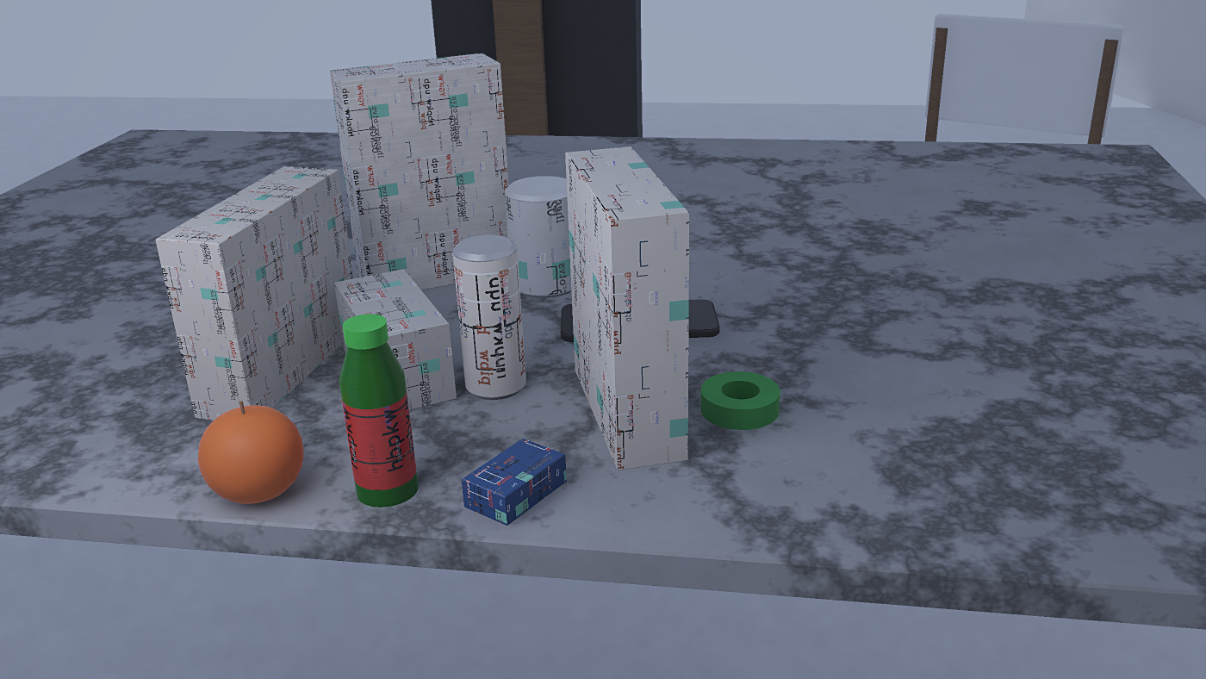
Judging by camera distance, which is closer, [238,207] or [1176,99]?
[238,207]

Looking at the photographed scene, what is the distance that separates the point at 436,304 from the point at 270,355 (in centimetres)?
23.4

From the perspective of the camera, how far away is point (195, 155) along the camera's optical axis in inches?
64.92

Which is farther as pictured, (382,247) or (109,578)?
(109,578)

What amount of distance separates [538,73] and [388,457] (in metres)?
2.897

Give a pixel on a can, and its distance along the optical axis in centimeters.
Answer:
(490, 316), 90.1 centimeters

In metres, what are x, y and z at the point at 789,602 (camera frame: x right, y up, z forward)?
(0.343, -0.483, 2.008)

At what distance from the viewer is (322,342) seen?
1.009 m

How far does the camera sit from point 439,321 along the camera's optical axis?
0.913m

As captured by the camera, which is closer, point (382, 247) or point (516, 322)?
point (516, 322)

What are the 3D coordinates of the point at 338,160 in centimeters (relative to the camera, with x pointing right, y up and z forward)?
(-38.7, 26.2, 160.2)

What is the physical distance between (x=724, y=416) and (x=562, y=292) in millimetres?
306

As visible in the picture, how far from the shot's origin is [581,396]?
0.940m

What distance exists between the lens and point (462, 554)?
2.524 feet

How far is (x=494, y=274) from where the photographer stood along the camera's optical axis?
2.908 ft

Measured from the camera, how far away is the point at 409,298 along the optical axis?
3.146 ft

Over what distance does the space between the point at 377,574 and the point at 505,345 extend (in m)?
1.331

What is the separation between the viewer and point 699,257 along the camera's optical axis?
1.221m
